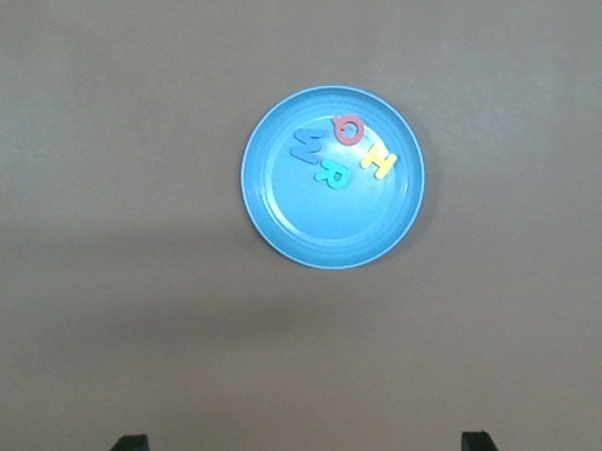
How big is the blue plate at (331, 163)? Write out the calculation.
Physical size: about 19.9 cm
Edges: (241, 177), (424, 177)
Size in the image = 424 - 241 = 183 px
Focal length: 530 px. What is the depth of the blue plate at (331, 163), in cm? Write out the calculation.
Distance = focal length * physical size / size in the image = 530 * 19.9 / 183 = 57.6 cm
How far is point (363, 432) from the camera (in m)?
0.63
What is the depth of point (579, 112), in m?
0.58
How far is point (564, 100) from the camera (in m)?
0.58
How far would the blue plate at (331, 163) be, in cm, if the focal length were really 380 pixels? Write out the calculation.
Distance = focal length * physical size / size in the image = 380 * 19.9 / 183 = 41.3 cm
